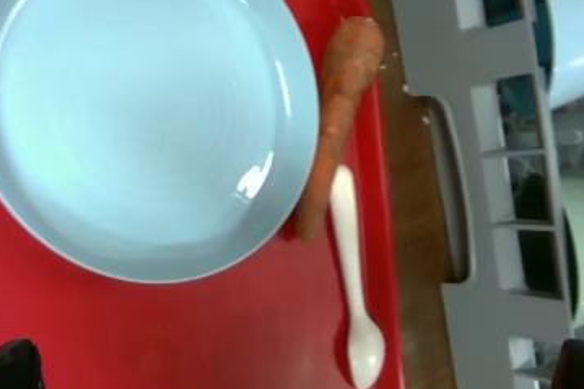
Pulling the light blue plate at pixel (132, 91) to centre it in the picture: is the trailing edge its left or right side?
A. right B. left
B. left

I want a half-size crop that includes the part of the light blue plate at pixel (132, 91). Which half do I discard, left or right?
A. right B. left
A. right

